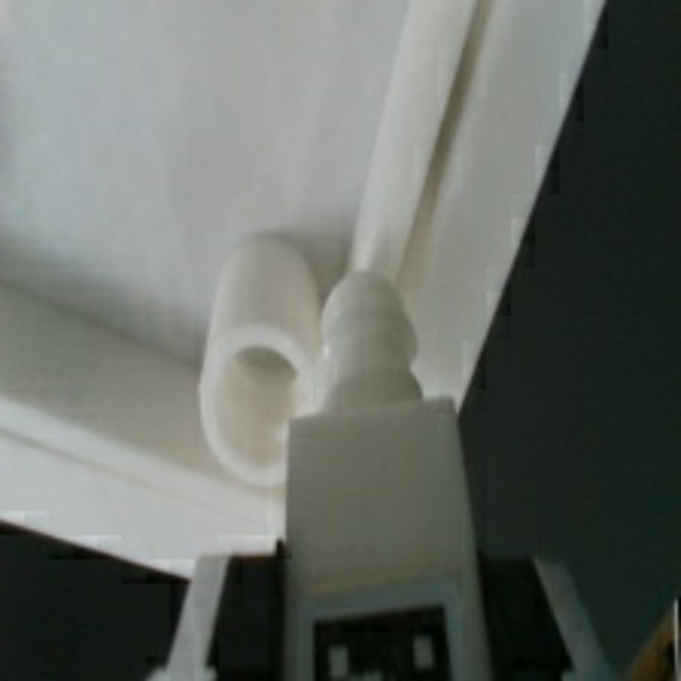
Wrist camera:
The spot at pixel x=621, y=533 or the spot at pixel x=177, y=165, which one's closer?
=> the spot at pixel x=177, y=165
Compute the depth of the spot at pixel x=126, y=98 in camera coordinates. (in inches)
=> 4.7 inches
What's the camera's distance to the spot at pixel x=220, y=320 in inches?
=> 4.7 inches
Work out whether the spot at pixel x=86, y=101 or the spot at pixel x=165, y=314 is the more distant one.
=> the spot at pixel x=165, y=314
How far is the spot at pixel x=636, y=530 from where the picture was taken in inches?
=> 7.7 inches
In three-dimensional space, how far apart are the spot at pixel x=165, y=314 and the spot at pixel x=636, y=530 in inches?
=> 7.3 inches
